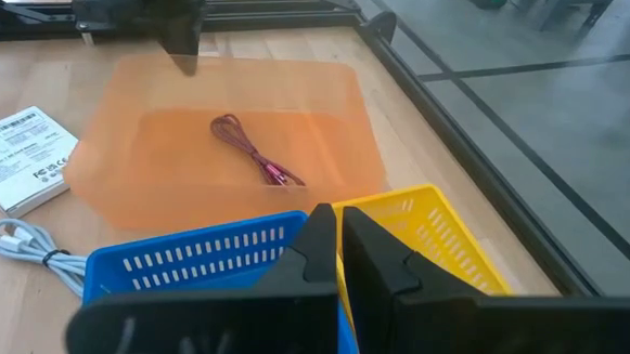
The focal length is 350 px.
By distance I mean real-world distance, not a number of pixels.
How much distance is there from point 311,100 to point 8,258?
332mm

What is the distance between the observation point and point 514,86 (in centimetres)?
226.7

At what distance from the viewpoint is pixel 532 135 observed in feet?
6.344

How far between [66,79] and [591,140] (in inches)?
95.62

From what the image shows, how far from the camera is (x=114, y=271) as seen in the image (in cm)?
24.0

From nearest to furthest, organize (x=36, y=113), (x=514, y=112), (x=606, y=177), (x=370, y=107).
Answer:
(x=36, y=113) < (x=370, y=107) < (x=606, y=177) < (x=514, y=112)

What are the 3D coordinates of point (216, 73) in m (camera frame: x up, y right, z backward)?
(0.117, -0.111, -0.390)

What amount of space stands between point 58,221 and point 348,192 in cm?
25.5

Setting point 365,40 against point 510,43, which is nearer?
point 365,40

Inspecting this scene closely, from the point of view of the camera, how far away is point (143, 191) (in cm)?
26.1

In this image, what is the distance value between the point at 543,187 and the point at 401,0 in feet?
6.893

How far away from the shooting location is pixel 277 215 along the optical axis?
0.270m

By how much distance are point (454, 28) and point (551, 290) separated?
289.8cm

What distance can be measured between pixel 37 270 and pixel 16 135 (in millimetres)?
154

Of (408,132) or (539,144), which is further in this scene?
(539,144)

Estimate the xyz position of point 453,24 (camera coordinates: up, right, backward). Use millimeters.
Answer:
(1233, 1118, -2804)

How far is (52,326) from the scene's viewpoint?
24.8cm

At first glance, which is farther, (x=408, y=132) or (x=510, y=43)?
(x=510, y=43)

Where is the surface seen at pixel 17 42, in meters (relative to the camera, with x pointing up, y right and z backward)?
(0.185, -0.408, -0.469)

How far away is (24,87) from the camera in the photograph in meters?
0.412

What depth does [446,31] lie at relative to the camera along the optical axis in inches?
106.03

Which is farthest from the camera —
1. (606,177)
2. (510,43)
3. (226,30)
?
(510,43)

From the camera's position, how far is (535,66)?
2.480 m
